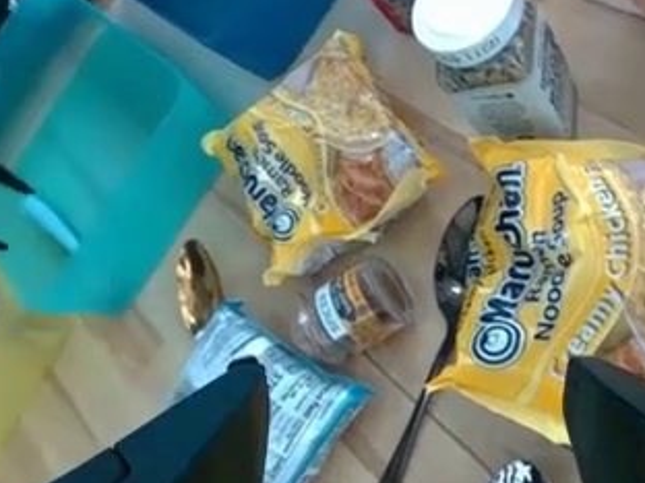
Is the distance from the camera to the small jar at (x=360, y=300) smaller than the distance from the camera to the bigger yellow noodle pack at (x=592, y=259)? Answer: No
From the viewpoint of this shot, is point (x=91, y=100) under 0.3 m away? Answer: No
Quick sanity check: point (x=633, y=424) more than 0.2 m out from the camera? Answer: No
